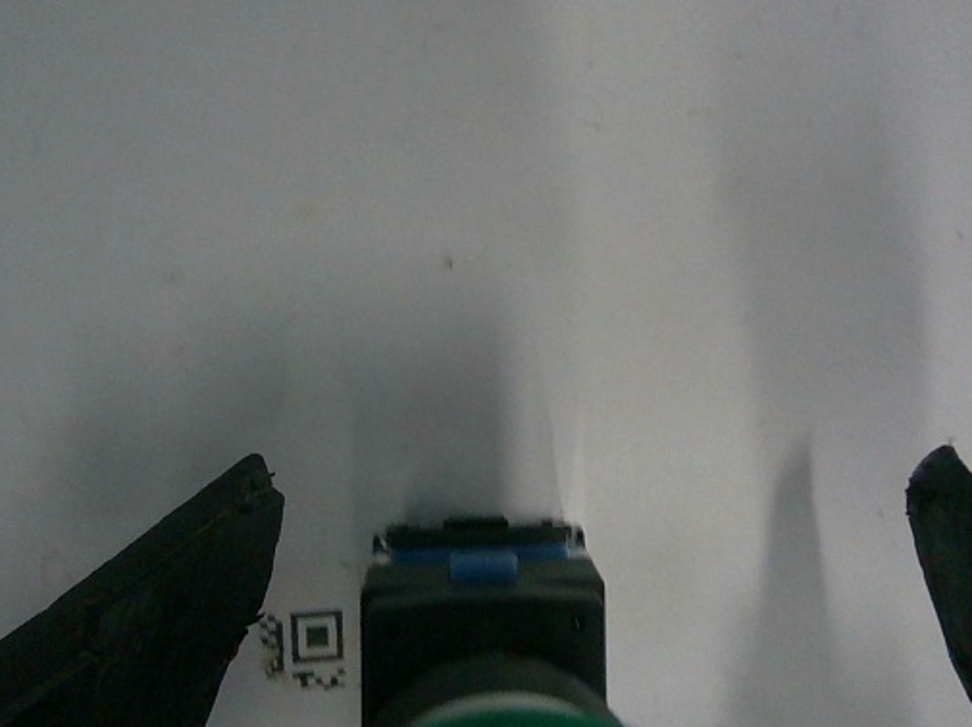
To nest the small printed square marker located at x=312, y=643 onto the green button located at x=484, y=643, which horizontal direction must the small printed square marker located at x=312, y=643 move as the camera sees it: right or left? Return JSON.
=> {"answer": "right"}
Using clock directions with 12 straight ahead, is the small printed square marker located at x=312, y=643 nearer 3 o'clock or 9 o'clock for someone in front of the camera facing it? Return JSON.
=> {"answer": "3 o'clock"}
